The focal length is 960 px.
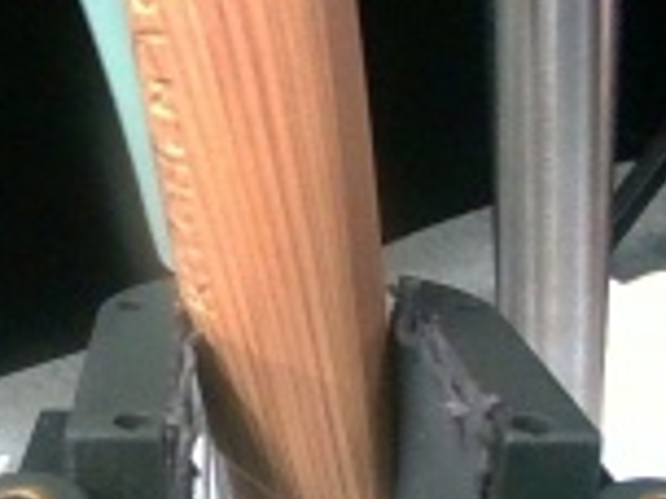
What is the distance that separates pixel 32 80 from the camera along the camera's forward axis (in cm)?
108.9

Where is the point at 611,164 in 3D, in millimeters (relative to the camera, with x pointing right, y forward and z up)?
(42, 155, 13)

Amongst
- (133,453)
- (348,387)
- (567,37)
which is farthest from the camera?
(567,37)

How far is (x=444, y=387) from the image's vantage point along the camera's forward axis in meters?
0.087

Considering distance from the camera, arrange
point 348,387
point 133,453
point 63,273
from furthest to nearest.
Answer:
point 63,273 > point 348,387 > point 133,453

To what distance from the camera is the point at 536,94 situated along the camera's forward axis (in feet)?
0.481

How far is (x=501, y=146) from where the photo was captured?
0.156 metres

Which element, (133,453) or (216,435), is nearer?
(133,453)

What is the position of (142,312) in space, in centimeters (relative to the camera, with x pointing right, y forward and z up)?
(-2.0, 9.8, -0.7)

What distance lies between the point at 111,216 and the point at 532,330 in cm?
111.2

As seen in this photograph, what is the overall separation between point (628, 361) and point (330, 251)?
18.84 inches

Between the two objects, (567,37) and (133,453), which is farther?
(567,37)

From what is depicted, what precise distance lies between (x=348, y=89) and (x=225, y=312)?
0.024m

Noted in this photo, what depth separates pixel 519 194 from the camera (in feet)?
0.513

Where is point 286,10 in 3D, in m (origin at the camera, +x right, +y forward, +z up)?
(-0.004, 0.084, 0.020)

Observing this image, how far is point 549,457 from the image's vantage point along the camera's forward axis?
76 mm

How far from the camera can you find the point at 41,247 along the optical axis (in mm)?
1200

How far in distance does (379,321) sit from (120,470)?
0.114 feet

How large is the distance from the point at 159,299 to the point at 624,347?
0.480m

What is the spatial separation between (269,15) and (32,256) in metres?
1.183

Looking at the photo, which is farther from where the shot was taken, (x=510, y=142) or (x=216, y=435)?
(x=510, y=142)

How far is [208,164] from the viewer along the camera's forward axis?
0.287 feet

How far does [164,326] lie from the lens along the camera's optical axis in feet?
0.307
